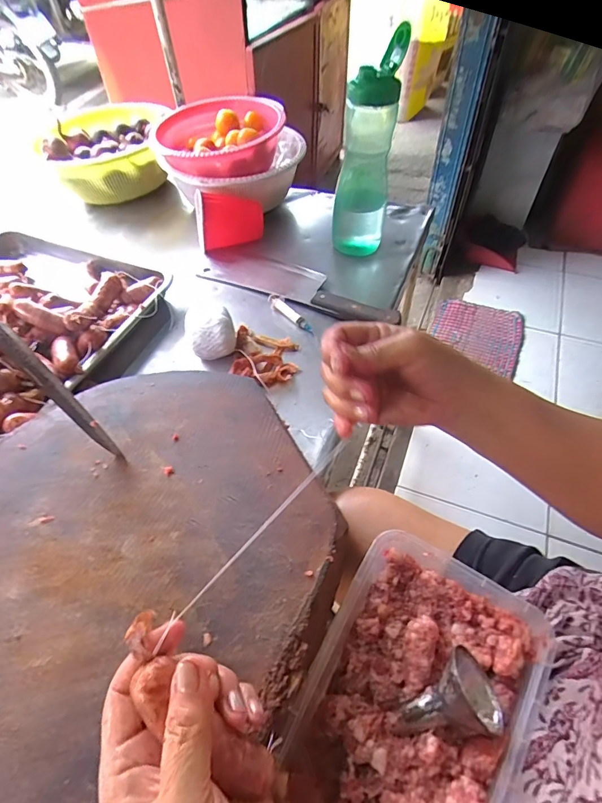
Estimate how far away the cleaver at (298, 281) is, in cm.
67.5
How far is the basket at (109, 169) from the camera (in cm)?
85.8
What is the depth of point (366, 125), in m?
0.61
